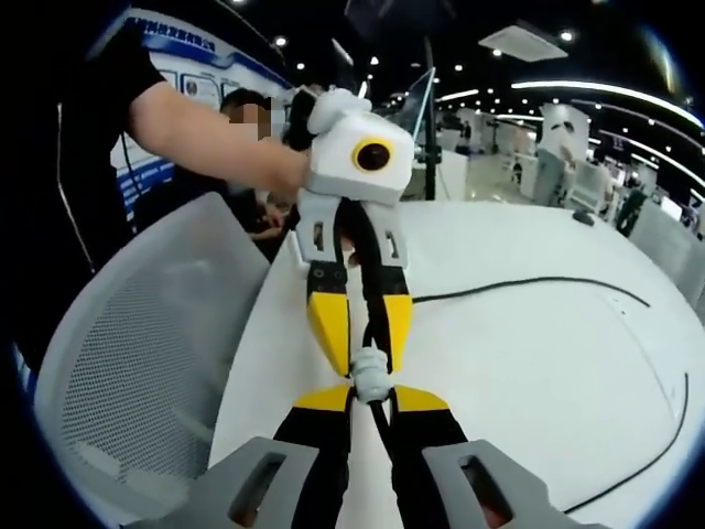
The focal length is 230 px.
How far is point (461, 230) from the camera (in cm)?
45.3
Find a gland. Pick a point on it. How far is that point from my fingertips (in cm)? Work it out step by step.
Where the fingertips would meet: pixel (368, 380), depth ≈ 12.5 cm
Gland: pixel (372, 379), depth ≈ 10.8 cm
Forward = object depth - fingertip depth = 10.8 - 12.5 = -1.7 cm
Right of the fingertips ≈ 0.2 cm
Down from the fingertips ≈ -0.9 cm
Straight-line distance = sqrt(forward^2 + right^2 + down^2) = sqrt((-1.7)^2 + 0.2^2 + (-0.9)^2) = 1.9 cm
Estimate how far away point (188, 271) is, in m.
0.235
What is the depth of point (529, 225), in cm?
47.4
